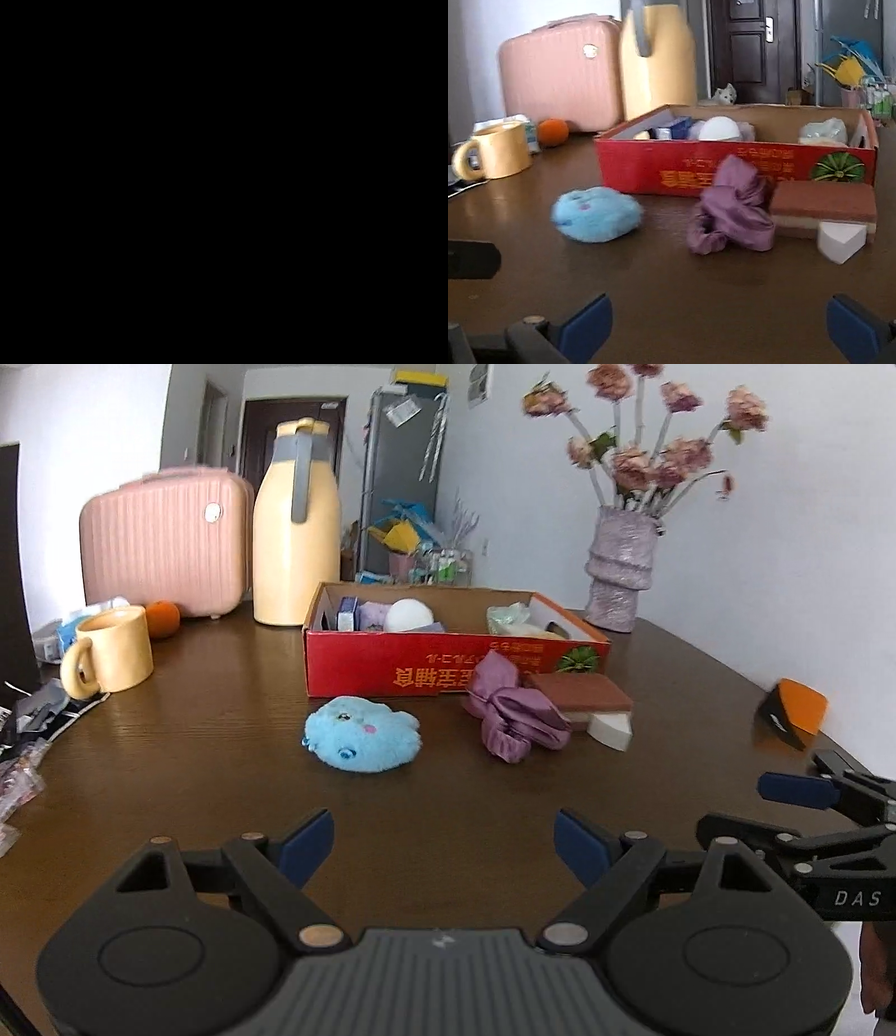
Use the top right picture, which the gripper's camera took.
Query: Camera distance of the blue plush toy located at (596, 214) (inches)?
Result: 14.6 inches
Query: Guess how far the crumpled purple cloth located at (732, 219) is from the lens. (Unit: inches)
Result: 13.3 inches
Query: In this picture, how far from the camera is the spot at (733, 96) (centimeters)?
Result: 441.8 centimeters
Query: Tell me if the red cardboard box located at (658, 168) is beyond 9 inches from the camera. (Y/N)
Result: Y
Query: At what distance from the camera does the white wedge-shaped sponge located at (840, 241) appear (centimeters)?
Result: 30.1 centimeters
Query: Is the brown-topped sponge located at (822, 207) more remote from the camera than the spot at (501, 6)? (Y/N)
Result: N
